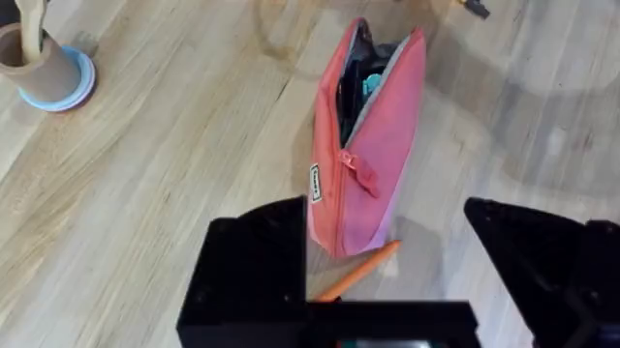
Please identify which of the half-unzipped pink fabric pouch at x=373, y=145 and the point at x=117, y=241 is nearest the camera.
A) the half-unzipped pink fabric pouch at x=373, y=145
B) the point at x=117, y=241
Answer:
A) the half-unzipped pink fabric pouch at x=373, y=145
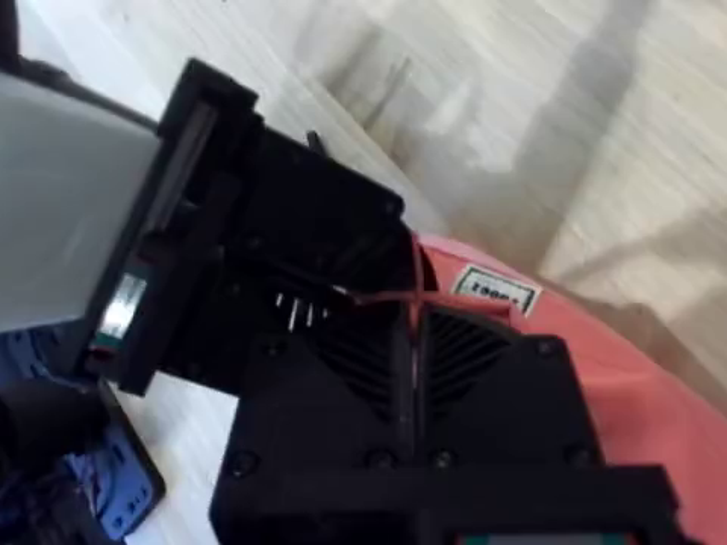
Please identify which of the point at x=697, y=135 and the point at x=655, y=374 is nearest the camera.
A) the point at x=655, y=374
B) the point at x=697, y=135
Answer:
A) the point at x=655, y=374
